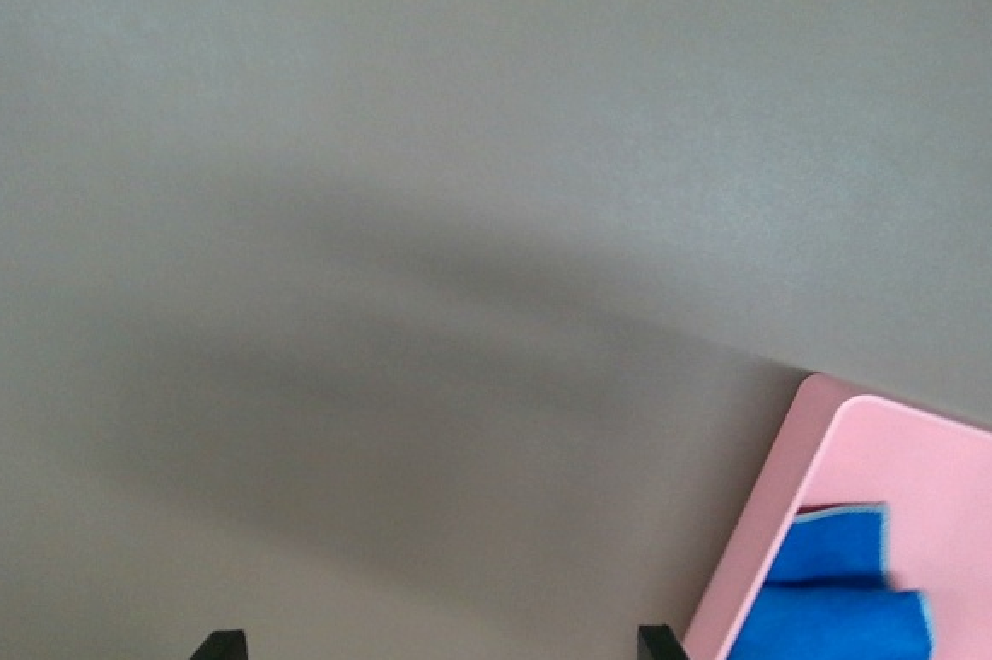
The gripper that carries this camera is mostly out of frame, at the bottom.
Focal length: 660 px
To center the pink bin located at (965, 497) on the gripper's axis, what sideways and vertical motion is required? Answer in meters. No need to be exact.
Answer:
0.34 to the right, then 0.04 down
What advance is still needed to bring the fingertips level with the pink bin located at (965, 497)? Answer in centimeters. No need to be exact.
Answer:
28
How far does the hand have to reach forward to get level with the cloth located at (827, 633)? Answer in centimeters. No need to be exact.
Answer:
26
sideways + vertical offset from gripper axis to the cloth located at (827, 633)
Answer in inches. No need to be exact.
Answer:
9 to the right, then 5 down
